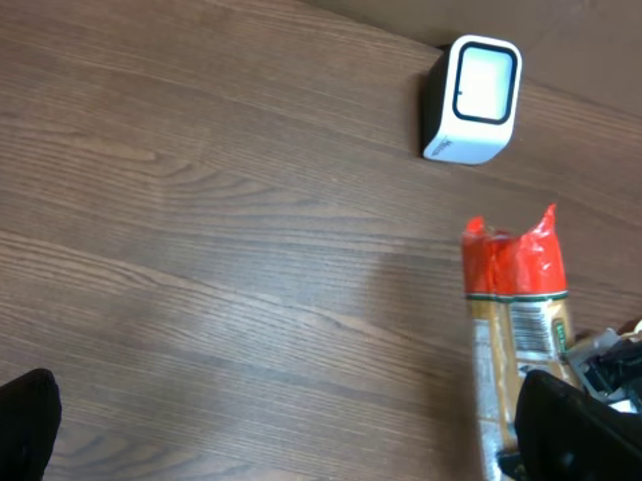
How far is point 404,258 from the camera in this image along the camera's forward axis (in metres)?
0.507

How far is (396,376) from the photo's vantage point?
472mm

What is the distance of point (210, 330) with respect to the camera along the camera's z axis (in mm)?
428

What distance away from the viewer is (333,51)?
21.42 inches

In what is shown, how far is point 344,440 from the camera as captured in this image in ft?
1.450

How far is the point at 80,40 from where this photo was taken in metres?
0.458

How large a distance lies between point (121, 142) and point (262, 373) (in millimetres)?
285

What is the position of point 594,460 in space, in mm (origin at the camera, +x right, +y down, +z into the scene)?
(43, 35, 73)

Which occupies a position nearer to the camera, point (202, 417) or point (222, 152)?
point (202, 417)

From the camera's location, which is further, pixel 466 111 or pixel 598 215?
pixel 598 215

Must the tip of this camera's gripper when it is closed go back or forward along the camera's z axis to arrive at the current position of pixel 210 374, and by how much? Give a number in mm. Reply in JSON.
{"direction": "forward", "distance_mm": 324}

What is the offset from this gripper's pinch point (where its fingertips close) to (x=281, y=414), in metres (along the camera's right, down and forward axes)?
(-0.030, 0.140, 0.335)

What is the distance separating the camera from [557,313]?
32.6 cm

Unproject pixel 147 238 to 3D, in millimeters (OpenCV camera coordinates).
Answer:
(-178, -2, 431)

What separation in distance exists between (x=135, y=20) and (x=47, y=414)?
51.6cm

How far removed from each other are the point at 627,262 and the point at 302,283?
43.5 cm

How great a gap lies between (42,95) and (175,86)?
0.140 meters

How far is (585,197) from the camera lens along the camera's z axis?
0.601m

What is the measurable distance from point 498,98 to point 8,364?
22.45 inches

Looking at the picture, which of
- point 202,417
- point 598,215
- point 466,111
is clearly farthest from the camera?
point 598,215

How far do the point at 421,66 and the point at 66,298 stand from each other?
0.502m

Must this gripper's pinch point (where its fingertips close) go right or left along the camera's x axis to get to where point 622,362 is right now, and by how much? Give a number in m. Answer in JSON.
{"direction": "right", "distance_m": 0.198}

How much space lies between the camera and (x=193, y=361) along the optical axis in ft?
1.368

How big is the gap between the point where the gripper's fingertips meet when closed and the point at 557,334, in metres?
0.291

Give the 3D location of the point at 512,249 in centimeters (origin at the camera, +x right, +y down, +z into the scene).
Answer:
(14.1, 0.7, 33.6)

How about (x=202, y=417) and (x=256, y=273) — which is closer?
(x=202, y=417)

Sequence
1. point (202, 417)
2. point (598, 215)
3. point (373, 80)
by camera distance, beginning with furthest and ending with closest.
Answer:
point (598, 215), point (373, 80), point (202, 417)
